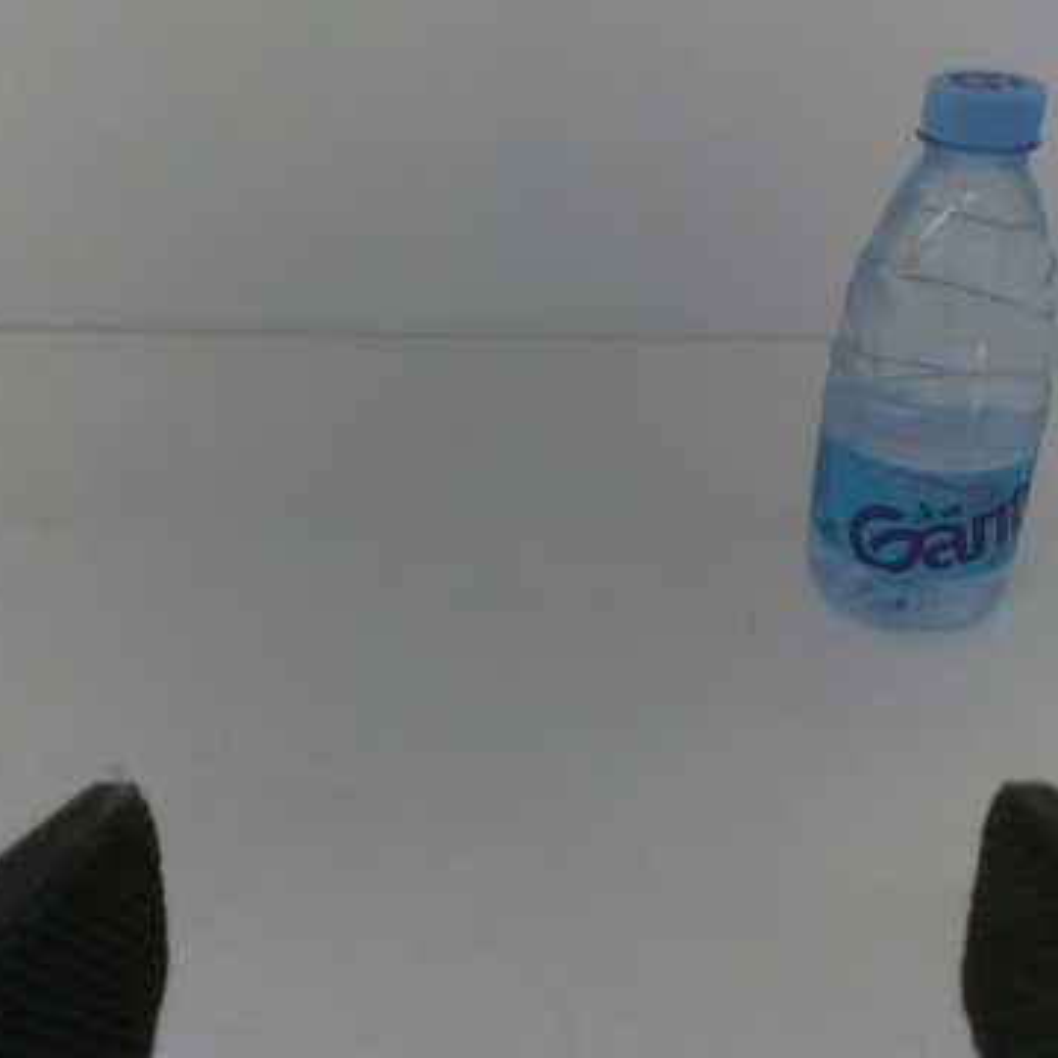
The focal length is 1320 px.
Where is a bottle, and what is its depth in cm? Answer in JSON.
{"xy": [938, 392], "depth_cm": 38.9}
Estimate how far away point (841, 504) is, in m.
0.415
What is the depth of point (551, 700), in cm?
40.0
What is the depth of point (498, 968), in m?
0.314
